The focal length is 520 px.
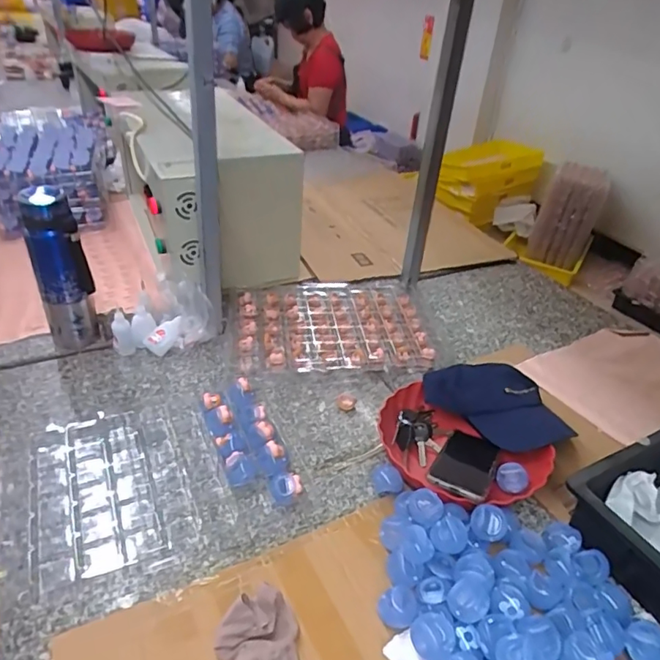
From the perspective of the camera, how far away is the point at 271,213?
3.704ft

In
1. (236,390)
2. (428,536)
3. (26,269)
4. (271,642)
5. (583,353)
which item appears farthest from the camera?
(26,269)

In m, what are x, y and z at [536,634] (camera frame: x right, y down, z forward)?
(0.204, 0.300, 0.515)

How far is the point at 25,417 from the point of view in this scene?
31.82 inches

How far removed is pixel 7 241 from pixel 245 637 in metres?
1.128

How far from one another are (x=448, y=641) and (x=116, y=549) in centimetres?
38.3

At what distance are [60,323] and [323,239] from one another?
2.295 ft

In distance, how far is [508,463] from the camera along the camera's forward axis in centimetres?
72.7

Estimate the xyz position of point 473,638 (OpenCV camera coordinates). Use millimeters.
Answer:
(145, 312, 528)

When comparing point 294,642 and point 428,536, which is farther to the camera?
point 428,536

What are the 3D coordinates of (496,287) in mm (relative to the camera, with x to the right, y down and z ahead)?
(391, -100, 1226)

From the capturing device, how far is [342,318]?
3.354 ft

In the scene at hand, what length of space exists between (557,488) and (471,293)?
559 millimetres

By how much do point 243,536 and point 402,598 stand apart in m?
0.210

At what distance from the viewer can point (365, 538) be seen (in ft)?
2.160

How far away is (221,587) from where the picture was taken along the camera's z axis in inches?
23.16

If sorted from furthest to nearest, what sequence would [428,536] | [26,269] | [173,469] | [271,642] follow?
[26,269] > [173,469] > [428,536] > [271,642]

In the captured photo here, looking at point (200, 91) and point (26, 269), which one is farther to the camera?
point (26, 269)

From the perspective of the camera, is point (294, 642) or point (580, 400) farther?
point (580, 400)

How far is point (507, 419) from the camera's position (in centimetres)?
78.3

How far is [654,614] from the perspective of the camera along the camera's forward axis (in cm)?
59.9

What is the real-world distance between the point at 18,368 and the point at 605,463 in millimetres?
907

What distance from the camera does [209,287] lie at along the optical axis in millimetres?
944
